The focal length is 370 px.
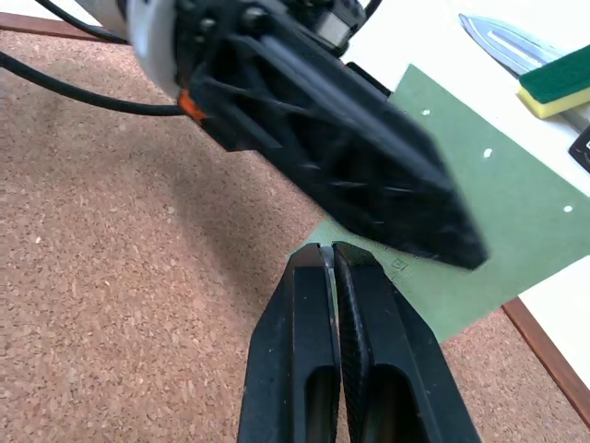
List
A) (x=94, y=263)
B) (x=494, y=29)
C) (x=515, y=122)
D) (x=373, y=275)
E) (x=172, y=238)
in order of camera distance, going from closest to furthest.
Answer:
(x=373, y=275)
(x=94, y=263)
(x=172, y=238)
(x=515, y=122)
(x=494, y=29)

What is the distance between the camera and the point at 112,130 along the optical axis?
0.208 m

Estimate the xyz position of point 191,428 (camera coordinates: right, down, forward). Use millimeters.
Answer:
(-35, 75, 131)

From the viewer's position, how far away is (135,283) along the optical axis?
15.7 cm

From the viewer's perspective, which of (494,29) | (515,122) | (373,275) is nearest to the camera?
(373,275)

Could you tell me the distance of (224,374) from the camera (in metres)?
0.146

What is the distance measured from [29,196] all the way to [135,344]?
0.290ft

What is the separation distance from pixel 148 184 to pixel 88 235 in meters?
0.043

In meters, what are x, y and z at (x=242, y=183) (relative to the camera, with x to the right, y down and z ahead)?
(-0.027, -0.023, 0.216)

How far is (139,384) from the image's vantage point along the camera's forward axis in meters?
0.134

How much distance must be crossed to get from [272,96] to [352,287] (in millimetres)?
51

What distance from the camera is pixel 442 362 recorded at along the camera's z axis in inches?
2.41

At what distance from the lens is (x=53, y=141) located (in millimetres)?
190

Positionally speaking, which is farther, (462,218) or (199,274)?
(199,274)

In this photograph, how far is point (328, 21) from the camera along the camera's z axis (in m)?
0.121

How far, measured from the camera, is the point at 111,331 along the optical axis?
5.58 inches

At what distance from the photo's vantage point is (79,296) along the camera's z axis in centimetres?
14.6

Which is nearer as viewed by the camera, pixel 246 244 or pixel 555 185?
pixel 555 185

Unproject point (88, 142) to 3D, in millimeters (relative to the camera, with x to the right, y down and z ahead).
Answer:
(-110, -44, 197)

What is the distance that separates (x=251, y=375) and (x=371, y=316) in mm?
24

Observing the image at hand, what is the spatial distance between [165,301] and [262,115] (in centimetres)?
10.0

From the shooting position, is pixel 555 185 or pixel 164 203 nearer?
pixel 555 185

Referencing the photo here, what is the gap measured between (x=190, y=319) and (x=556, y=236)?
133 millimetres
